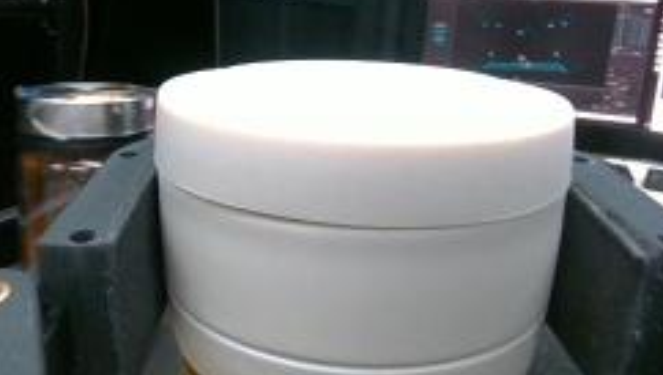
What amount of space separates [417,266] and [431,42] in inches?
76.31

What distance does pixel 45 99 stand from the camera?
20.5 cm

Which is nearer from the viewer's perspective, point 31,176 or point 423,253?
point 423,253

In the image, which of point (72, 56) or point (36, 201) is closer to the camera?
point (36, 201)

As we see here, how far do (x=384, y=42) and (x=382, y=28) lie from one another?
52 mm

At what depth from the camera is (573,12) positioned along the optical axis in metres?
1.769

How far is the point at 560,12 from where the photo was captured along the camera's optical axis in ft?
5.845

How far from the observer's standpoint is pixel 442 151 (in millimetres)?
64

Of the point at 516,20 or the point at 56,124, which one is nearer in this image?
the point at 56,124

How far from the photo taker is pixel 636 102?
1.759 metres

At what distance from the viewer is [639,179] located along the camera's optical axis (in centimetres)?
159.5

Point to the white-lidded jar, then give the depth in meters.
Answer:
[360, 220], 0.064 meters

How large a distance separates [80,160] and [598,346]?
0.184 m

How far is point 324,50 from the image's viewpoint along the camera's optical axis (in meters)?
1.933

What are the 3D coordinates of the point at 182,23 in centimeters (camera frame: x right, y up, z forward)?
(-35.0, 38.6, 135.2)

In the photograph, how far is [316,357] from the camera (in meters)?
0.070

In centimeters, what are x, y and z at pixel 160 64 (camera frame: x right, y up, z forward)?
(-41.3, 29.8, 139.5)

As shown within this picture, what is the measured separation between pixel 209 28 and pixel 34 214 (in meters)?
1.187
